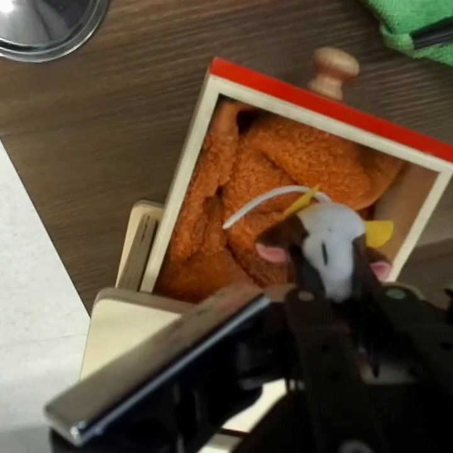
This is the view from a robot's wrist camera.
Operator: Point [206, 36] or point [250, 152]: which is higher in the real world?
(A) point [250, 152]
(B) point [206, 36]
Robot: A
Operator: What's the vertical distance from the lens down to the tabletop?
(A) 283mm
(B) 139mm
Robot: A
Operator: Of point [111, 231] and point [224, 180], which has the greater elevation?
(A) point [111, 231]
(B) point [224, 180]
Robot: B
